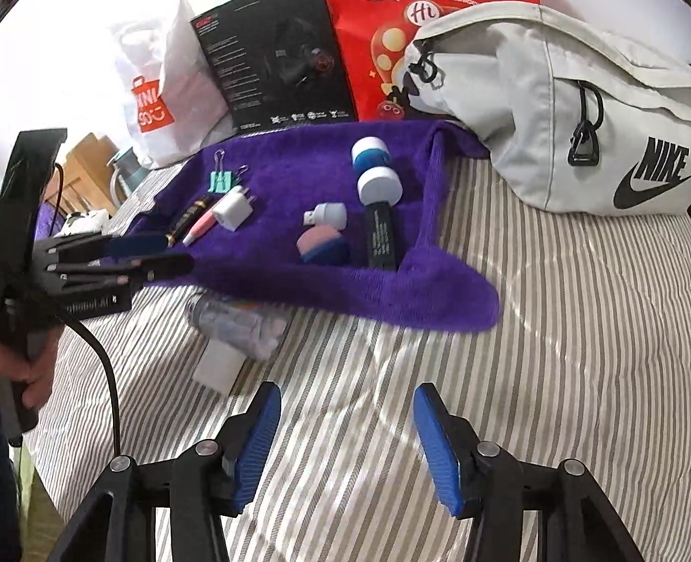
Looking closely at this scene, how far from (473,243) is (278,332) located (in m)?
0.164

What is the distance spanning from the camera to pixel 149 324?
0.255m

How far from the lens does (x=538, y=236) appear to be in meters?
0.216

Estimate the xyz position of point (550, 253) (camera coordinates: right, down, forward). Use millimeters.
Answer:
(163, -26, 204)

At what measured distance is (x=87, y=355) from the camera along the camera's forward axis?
258 millimetres

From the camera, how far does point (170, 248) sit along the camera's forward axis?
0.309 metres

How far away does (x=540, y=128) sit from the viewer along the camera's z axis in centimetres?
17.2

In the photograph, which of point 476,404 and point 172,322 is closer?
point 476,404

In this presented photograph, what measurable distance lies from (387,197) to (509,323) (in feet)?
0.461

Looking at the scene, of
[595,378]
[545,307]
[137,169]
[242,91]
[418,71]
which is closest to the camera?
[595,378]

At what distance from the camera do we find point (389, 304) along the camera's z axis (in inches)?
7.23

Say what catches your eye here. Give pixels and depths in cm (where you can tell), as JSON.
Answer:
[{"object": "grey pouch", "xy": [564, 112], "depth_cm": 15.2}, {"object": "black box", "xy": [277, 53], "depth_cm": 31.9}, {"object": "striped bed", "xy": [564, 320], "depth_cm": 16.9}, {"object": "red bag", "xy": [391, 33]}]

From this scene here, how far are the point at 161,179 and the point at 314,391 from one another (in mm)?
493

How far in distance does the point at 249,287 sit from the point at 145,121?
0.412 metres

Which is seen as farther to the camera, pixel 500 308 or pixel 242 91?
pixel 242 91

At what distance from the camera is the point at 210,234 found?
301 mm

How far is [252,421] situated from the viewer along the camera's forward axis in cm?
8.5

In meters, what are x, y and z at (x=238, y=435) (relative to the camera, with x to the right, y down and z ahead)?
(-0.032, 0.045, 0.078)
